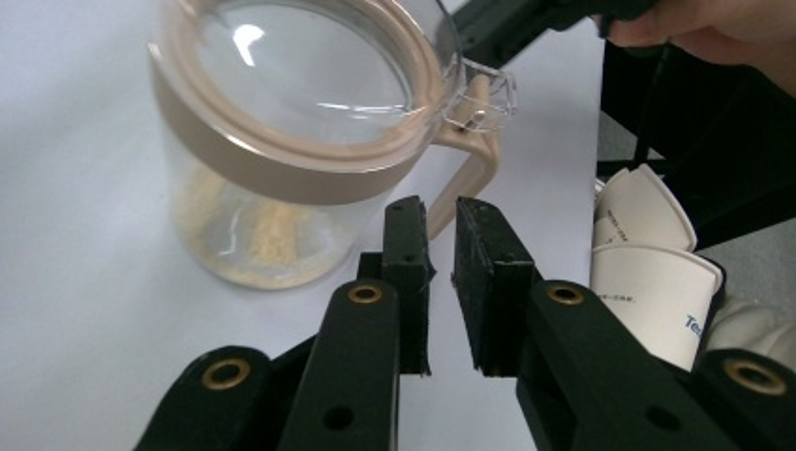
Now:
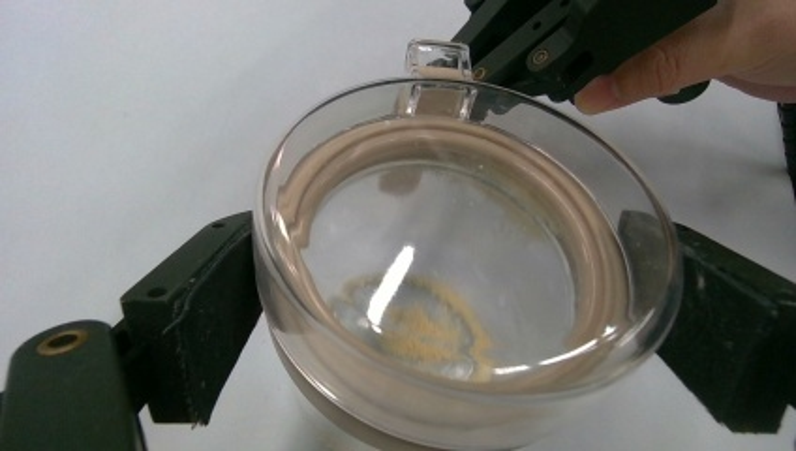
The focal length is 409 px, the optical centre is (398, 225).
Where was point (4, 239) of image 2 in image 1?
out of view
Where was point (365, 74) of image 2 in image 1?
out of view
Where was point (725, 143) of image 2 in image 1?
[562, 75]
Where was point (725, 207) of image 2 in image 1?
[553, 120]
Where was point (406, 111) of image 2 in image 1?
out of view
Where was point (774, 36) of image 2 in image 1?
out of view
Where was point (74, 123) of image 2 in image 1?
out of view
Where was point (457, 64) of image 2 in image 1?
out of view
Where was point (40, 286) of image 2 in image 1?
out of view
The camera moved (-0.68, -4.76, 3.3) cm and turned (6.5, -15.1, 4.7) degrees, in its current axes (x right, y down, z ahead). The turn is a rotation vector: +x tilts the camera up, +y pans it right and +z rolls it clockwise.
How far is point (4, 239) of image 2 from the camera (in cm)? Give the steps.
Match in image 1: out of view, so can't triangulate
Depth by eye ≈ 17.2 cm
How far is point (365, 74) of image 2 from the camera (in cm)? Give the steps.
Match in image 1: out of view, so can't triangulate
Depth by eye ≈ 26.2 cm
